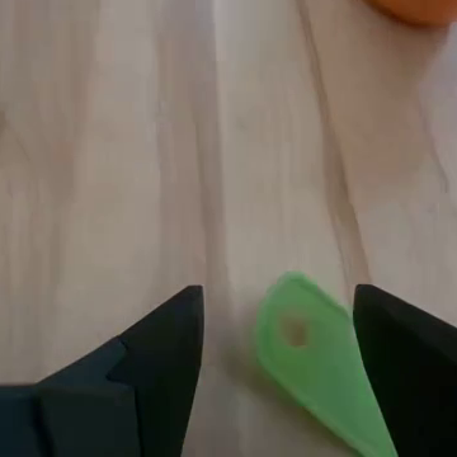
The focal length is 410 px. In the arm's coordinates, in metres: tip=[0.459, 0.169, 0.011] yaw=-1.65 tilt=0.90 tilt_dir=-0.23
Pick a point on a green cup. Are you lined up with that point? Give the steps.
Green cup: pixel (319, 362)
Where the gripper would land, going straight down: (267, 313)
Offset right in the image ~ 0.015 m
Offset up in the image ~ -0.012 m
Image right, in the arm's axes = (cos(yaw), sin(yaw)) = (cos(-1.65), sin(-1.65)) = (-0.079, -0.997)
Image up, in the arm's axes = (-sin(yaw), cos(yaw)) = (0.997, -0.079)
Move = offset right * image right + offset up * image up = 0.015 * (-0.079, -0.997) + (-0.012) * (0.997, -0.079) = (-0.013, -0.014) m
Goal = tip + move = (0.459, 0.169) + (-0.013, -0.014) = (0.446, 0.155) m
Length of the move = sqrt((-0.013)**2 + (-0.014)**2) = 0.019 m
Lined up (within 0.02 m)? 0.019 < 0.02, so yes
